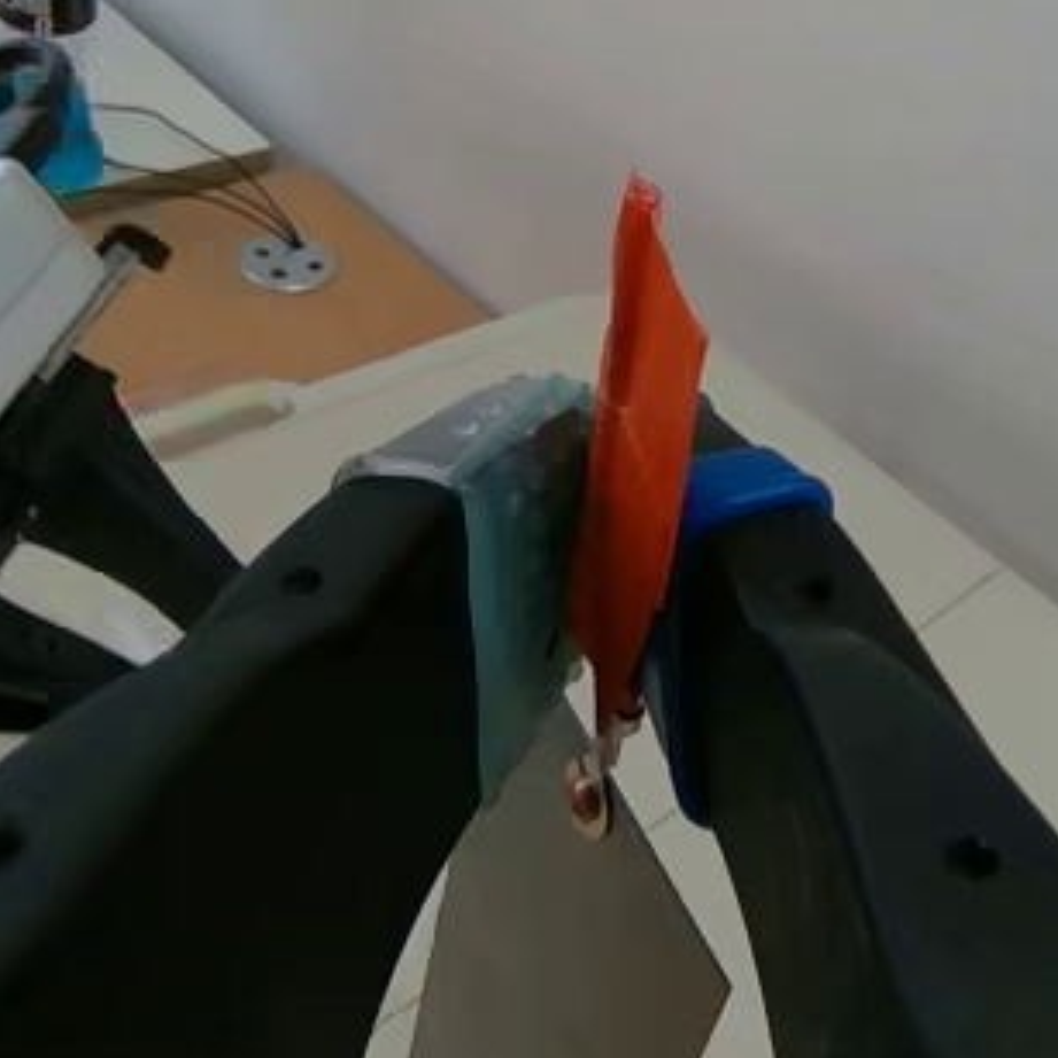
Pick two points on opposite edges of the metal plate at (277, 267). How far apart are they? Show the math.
Actual span ≈ 7.1 cm
Edge pixels: (239, 265), (332, 265)
Span in pixels = 332 − 239 = 93 px
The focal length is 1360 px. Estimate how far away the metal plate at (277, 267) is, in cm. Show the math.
Distance from the camera = focal length × actual span ÷ span in pixels = 1360 × 7.1 ÷ 93 = 103.8 cm
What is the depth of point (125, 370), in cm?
94.3
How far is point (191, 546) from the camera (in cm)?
28.8
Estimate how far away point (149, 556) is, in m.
0.283
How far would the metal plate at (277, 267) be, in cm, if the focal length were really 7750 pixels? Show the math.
Distance from the camera = focal length × actual span ÷ span in pixels = 7750 × 7.1 ÷ 93 = 591.7 cm
